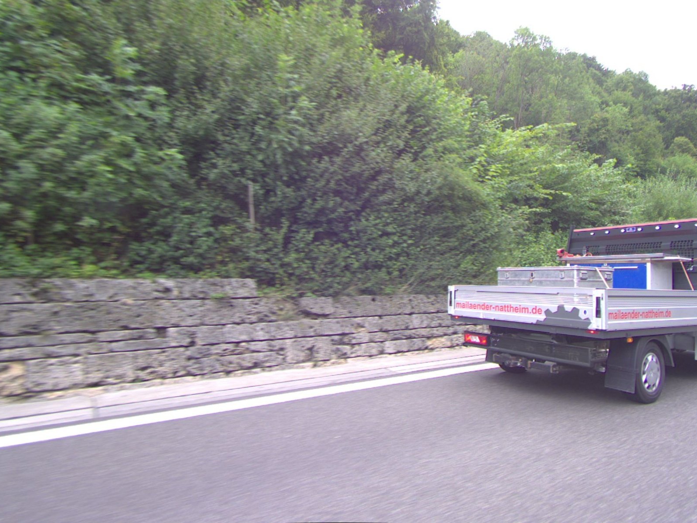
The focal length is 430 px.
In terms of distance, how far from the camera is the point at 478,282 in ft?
15.4

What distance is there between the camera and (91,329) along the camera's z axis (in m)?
5.33

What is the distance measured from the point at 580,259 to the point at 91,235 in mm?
7018

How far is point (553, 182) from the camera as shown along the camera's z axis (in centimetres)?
1571

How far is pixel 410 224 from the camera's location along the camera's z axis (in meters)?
8.87

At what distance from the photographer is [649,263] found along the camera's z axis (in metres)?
5.70

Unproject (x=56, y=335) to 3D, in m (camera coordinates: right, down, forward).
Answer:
(-3.54, 0.87, 5.13)

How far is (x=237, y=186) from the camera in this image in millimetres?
7095

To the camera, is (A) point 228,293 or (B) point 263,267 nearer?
(A) point 228,293

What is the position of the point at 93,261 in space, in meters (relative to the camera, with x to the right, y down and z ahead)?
(-3.41, 0.00, 5.68)

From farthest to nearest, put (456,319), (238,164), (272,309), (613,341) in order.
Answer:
(238,164)
(272,309)
(613,341)
(456,319)

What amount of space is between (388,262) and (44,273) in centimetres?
556

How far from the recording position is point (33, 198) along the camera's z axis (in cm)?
543

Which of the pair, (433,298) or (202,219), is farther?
(202,219)

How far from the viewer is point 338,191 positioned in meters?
7.91

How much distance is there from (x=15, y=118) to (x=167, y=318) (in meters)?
3.13

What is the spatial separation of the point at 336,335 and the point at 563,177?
12.7m

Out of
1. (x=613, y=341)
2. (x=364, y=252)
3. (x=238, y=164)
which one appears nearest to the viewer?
(x=613, y=341)

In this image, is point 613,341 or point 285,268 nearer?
point 613,341

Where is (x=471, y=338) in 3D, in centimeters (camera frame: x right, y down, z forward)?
(140, 85, 494)

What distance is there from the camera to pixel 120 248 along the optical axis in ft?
20.5

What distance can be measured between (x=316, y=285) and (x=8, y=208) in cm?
443

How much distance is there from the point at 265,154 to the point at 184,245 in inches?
80.7
